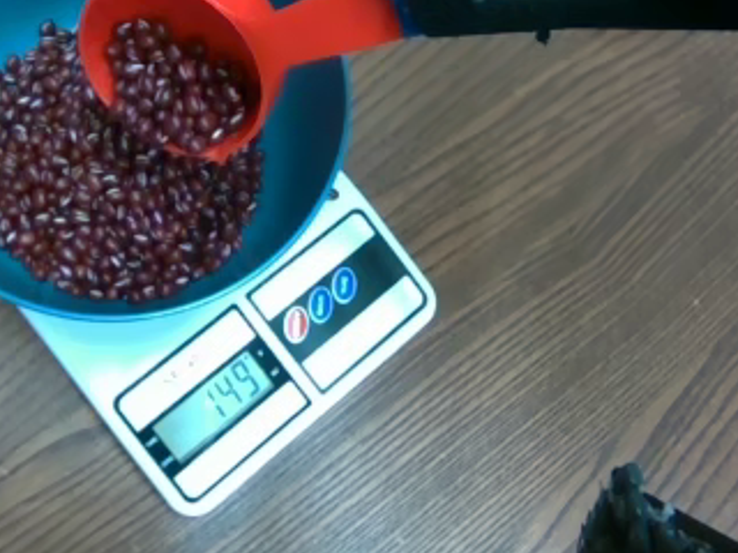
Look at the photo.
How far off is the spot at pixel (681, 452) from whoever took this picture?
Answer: 394 mm.
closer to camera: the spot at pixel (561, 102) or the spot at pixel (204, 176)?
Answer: The spot at pixel (204, 176).
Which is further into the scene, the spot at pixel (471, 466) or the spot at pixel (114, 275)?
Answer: The spot at pixel (471, 466).
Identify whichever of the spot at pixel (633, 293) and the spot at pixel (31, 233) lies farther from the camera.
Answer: The spot at pixel (633, 293).
